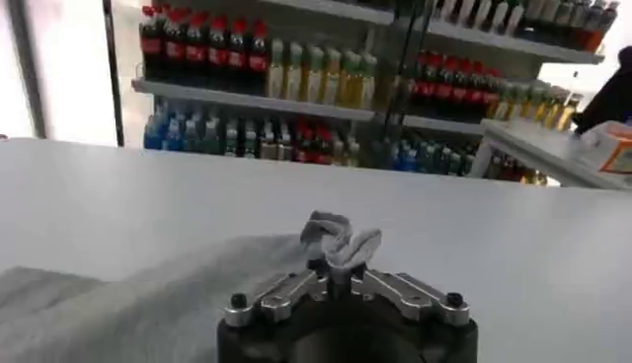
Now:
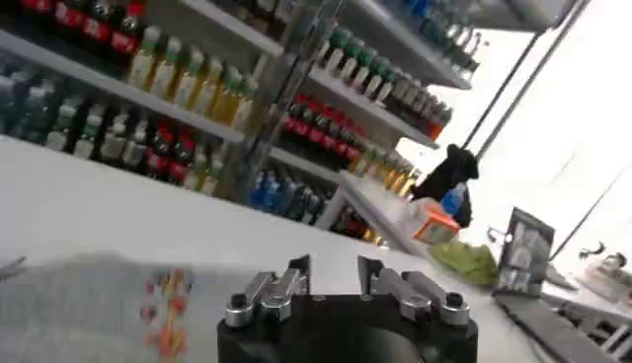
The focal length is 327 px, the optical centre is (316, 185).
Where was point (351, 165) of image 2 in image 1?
[489, 111]
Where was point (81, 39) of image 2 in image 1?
[228, 72]
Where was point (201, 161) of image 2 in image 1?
[340, 146]
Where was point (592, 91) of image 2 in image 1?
out of view
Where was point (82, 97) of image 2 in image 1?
[236, 118]
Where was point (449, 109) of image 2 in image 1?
[611, 6]
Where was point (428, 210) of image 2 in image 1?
[612, 135]
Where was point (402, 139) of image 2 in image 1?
[545, 65]
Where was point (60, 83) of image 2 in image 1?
[219, 112]
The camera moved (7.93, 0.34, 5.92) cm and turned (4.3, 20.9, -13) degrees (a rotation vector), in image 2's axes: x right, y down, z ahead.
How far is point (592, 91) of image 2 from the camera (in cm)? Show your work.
Match in image 1: out of view, so can't triangulate
Estimated depth ≈ 283.7 cm
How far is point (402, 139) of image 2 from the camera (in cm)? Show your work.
Match in image 1: (545, 65)
Lens distortion: small
With the camera's turn undone = (545, 65) rotated by (-4.3, -20.9, 13) degrees = (410, 142)
Disparity in x = 410 − 402 = 8 px, too small to triangulate
Estimated depth ≈ 203.2 cm
